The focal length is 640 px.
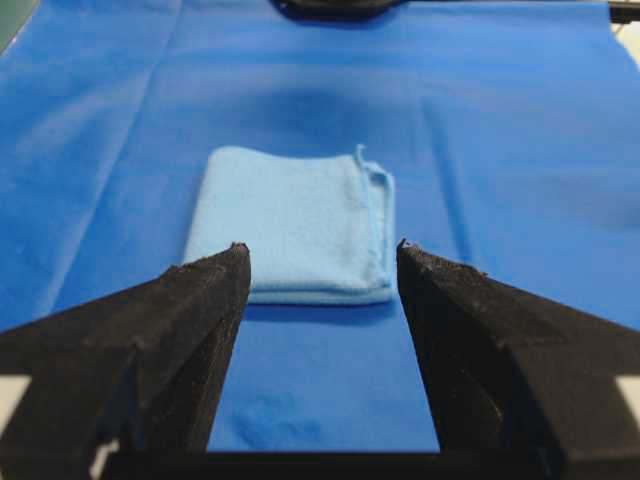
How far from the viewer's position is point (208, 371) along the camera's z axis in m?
0.135

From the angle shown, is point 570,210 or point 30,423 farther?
point 570,210

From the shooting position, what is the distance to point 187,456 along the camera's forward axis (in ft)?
0.272

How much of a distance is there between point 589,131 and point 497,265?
21.8 centimetres

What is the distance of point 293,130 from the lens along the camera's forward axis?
1.938 feet

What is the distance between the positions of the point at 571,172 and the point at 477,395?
47.4cm

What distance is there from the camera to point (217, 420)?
37.1 cm

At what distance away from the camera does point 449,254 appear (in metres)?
0.472

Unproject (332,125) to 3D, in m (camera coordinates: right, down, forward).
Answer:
(0.022, -0.104, 0.599)

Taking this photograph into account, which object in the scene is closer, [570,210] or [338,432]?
[338,432]

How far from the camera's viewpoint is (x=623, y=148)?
22.73 inches

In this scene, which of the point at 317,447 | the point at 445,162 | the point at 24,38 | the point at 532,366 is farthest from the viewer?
the point at 24,38

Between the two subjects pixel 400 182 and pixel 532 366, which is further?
pixel 400 182

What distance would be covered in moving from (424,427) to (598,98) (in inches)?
17.05

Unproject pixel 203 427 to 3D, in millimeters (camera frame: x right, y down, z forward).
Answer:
(-21, 39, 129)

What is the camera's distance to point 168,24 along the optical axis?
0.754 m

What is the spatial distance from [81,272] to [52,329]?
377 millimetres

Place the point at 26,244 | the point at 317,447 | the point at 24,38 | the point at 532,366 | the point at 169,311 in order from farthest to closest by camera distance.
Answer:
1. the point at 24,38
2. the point at 26,244
3. the point at 317,447
4. the point at 169,311
5. the point at 532,366

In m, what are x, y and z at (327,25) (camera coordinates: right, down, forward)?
(0.022, -0.251, 0.757)

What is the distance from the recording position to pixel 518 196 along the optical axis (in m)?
0.524

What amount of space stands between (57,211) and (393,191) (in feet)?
0.879

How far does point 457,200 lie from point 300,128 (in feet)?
0.543

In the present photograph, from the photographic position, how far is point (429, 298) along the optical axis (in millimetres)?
130
